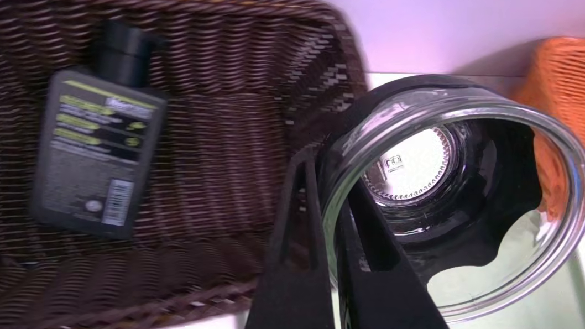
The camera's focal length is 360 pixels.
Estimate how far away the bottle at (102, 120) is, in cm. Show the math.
True size ≈ 13.8 cm
Edges: (81, 231), (122, 23)
Size in the image = √((122 - 81)² + (231 - 23)²) = 212 px
Distance from the camera = focal length · true size / size in the image = 360 · 13.8 / 212 = 23.4 cm
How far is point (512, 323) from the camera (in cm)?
37.1
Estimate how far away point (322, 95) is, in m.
0.283
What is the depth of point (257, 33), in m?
0.258
